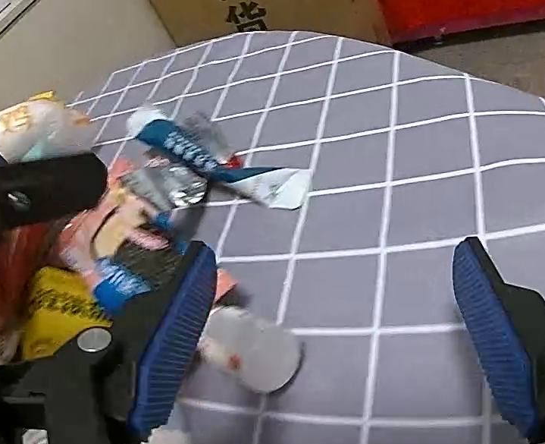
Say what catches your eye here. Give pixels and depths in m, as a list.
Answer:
- table (446,191): 0.176 m

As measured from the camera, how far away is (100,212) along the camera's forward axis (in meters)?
0.20

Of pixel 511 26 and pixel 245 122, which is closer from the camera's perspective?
pixel 245 122

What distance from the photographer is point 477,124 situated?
0.619 ft

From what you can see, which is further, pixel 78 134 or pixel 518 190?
pixel 78 134

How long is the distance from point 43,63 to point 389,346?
0.90 meters

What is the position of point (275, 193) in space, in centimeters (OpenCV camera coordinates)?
(0.1, -1.3, 21.5)

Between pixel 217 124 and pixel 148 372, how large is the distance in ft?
0.69

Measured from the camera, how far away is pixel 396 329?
15.3 cm

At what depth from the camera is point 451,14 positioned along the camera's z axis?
1.16 m

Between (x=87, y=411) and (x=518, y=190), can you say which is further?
(x=518, y=190)

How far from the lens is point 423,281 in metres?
0.16

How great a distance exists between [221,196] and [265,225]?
0.117 feet

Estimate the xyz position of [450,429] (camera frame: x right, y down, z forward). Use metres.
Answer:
(0.050, 0.065, 0.125)

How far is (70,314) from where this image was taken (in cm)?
17.4

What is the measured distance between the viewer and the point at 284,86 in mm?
269

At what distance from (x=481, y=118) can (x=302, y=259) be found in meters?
0.10

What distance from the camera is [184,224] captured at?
8.86 inches
